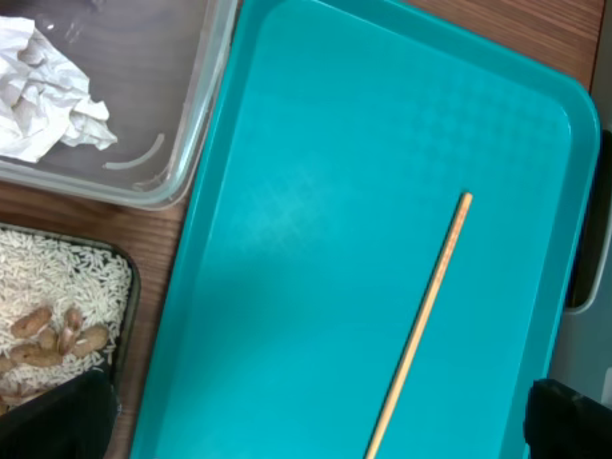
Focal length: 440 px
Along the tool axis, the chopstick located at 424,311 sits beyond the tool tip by 20cm.
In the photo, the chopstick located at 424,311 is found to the right of the gripper.
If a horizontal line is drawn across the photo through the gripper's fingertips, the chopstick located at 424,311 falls above it.
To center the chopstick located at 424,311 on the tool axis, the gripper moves 8cm to the right and 12cm down.
